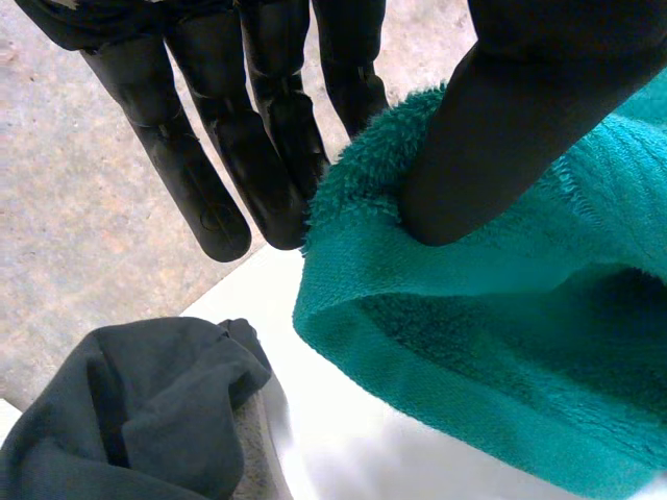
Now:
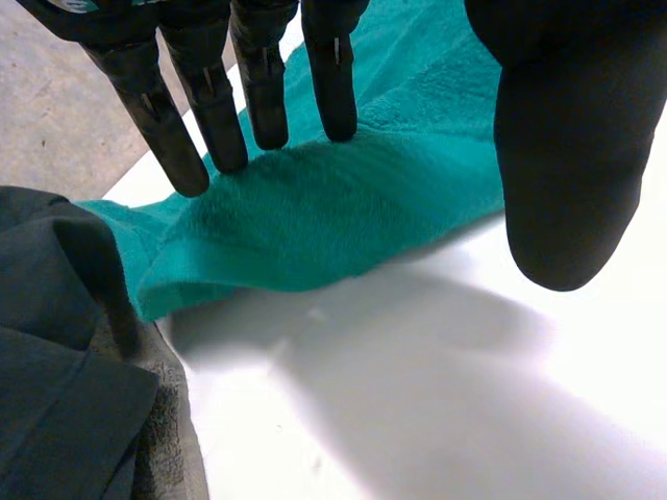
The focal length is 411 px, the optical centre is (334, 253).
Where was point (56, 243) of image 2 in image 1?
[227, 397]
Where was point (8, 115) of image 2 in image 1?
[173, 201]
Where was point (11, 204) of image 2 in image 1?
[190, 339]
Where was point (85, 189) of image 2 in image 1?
[216, 266]
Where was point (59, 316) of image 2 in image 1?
[219, 470]
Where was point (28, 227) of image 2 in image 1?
[207, 377]
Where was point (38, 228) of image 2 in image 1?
[214, 380]
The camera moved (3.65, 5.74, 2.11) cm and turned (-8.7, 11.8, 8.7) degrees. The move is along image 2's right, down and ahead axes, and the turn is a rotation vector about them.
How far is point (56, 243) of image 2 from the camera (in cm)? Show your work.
Same point in image 1: (227, 397)
Lens distortion: small
Corrected for the turn = (227, 397) rotated by (8.7, -11.8, -8.7) degrees = (157, 359)
Disparity in y = 359 - 243 = 116 px
Pixels from centre = 359 - 253 = 106 px
Depth = (focal length × move down - pixels from centre × move ahead) / disparity = (411 × 5.74 - 106 × 2.11) / 116 = (2359.14 - 223.66) / 116 = 2135.48 / 116 = 18.4 cm
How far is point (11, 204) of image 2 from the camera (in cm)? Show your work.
Same point in image 1: (190, 339)
Lens distortion: small
Corrected for the turn = (190, 339) rotated by (8.7, -11.8, -8.7) degrees = (103, 309)
Disparity in y = 309 - 204 = 105 px
Pixels from centre = 309 - 253 = 56 px
Depth = (focal length × move down - pixels from centre × move ahead) / disparity = (411 × 5.74 - 56 × 2.11) / 105 = (2359.14 - 118.16) / 105 = 2240.98 / 105 = 21.3 cm
